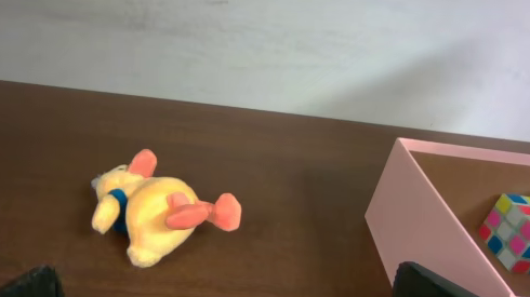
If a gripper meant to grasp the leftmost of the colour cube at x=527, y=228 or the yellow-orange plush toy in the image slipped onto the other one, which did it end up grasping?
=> The colour cube.
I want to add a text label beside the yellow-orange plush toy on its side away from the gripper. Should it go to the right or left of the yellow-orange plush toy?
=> Left.
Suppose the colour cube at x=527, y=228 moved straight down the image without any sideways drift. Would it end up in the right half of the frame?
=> Yes.
